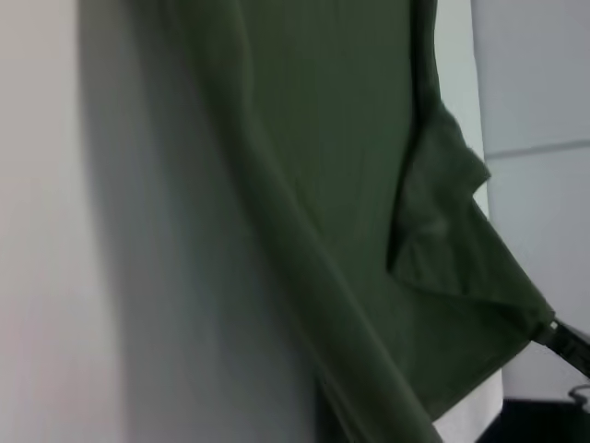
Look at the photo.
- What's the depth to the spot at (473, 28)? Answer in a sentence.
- The camera is separated from the spot at (473, 28) by 942 mm.
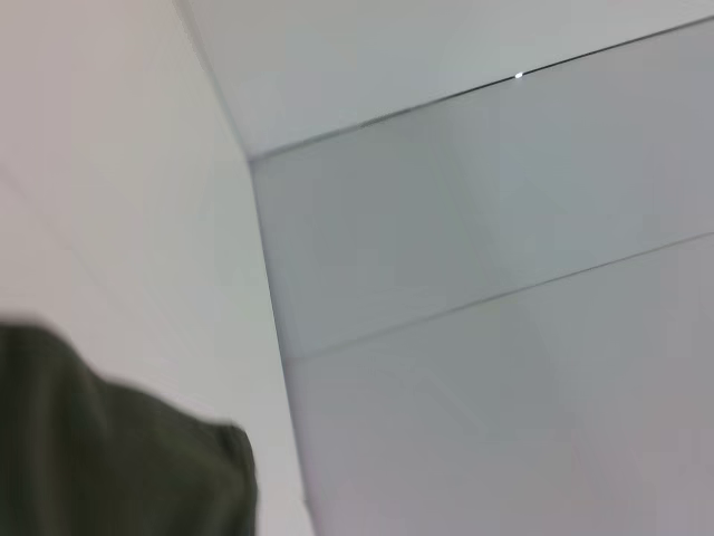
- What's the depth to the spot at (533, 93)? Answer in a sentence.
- The camera is separated from the spot at (533, 93) by 1033 mm.
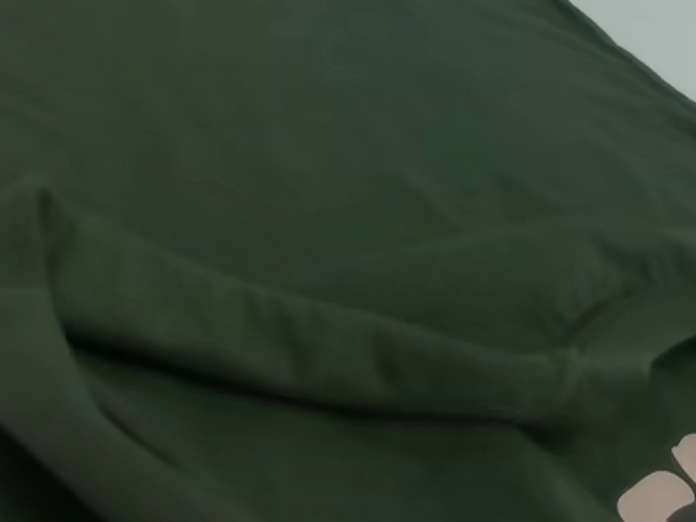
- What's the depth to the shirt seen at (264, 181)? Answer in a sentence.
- The camera is separated from the shirt seen at (264, 181) by 384 mm.
